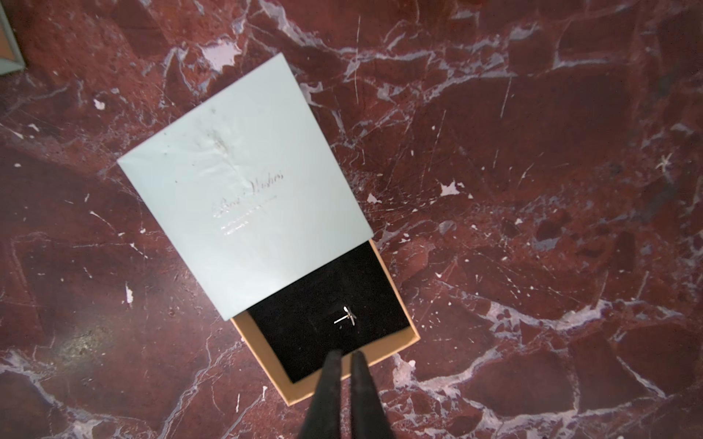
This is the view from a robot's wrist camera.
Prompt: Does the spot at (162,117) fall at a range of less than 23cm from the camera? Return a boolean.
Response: True

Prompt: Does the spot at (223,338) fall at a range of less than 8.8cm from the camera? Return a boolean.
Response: False

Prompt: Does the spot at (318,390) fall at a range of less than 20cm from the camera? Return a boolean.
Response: True

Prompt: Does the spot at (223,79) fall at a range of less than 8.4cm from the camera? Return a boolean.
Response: False

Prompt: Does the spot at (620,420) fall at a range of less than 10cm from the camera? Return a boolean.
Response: False

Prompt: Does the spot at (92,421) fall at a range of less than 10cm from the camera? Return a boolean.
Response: False

